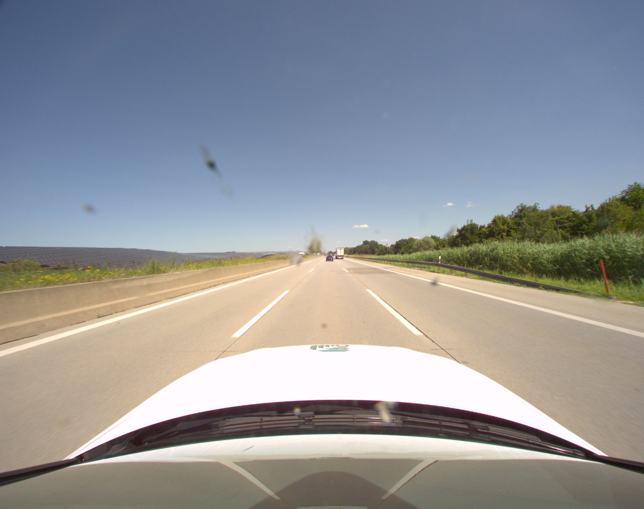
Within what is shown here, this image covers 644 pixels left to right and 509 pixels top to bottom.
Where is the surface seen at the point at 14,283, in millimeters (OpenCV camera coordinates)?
(-7057, 673, 5441)

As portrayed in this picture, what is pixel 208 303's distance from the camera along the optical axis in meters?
7.94

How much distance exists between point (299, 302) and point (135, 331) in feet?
13.7

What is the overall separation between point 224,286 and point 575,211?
136 ft

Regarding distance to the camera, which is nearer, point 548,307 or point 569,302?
point 548,307

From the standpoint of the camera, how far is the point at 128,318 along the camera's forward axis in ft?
20.1

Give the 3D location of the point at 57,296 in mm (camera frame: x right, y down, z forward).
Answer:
(-6089, 974, 5456)

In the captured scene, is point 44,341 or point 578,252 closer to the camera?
point 44,341

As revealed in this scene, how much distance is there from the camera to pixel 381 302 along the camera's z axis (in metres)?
7.55

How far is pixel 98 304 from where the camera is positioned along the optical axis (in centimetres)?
634

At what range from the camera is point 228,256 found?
1897cm

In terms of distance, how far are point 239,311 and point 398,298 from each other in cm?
505

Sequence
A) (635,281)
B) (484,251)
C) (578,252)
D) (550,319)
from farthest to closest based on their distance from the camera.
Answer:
(484,251) > (578,252) > (635,281) > (550,319)

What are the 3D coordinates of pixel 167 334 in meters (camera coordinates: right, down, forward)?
(-3.13, 1.58, 4.76)

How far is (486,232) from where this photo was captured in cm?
4579

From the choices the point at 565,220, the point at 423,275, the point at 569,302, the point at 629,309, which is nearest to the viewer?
the point at 629,309

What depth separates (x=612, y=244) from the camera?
11025mm

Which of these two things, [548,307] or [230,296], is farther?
[230,296]

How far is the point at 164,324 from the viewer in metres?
5.50

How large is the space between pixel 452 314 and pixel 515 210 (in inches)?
2031

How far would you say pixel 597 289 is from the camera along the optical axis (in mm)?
8394

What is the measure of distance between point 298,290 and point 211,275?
5.14 m

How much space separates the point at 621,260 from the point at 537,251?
4137 mm
